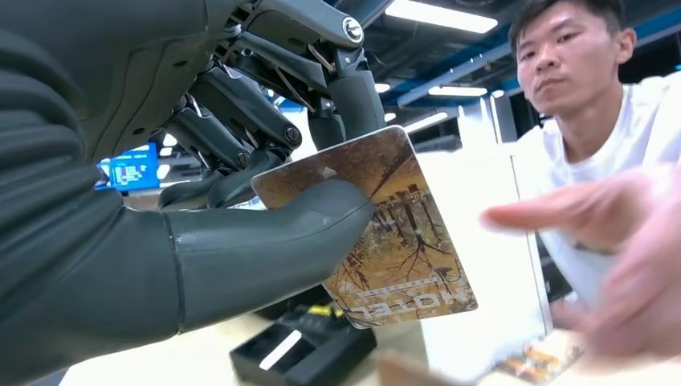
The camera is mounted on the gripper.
[request] Report the depth difference of the point at (x=596, y=22) with respect to the point at (x=471, y=351). Use cm.
[reply] 16.2
[request] how far the point at (x=596, y=22) from the point at (x=471, y=351)
Use cm.
[reply] 45.3
